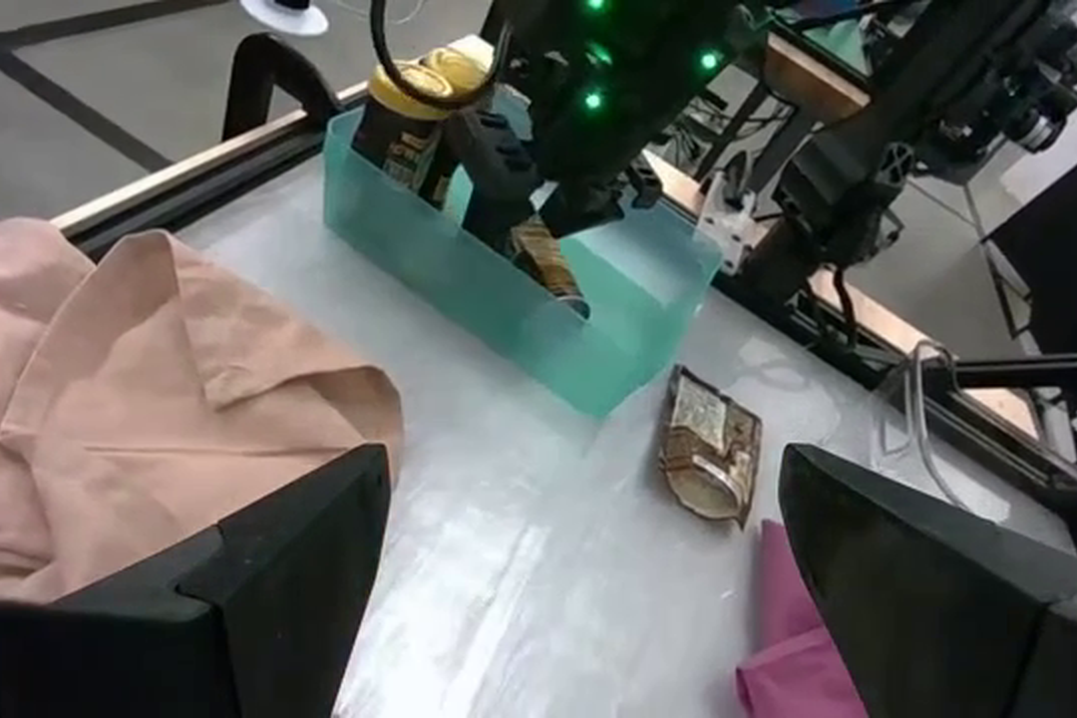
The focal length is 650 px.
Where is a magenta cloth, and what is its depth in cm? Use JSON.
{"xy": [792, 679], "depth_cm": 33.3}
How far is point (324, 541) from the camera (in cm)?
7.9
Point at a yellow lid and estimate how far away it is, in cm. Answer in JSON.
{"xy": [445, 60], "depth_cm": 40.6}
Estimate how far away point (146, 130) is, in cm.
165.5
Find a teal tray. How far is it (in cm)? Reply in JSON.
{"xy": [641, 262], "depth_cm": 55.1}
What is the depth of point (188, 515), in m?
0.246
